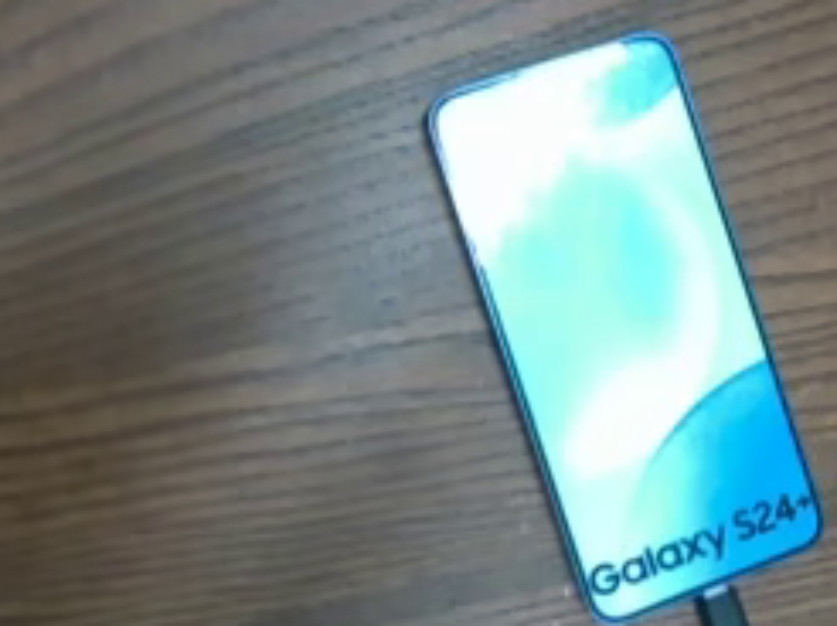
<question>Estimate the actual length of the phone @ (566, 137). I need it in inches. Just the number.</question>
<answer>6.2</answer>
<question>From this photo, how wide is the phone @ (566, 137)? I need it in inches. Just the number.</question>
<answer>2.9</answer>
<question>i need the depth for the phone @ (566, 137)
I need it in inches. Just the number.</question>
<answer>12.4</answer>
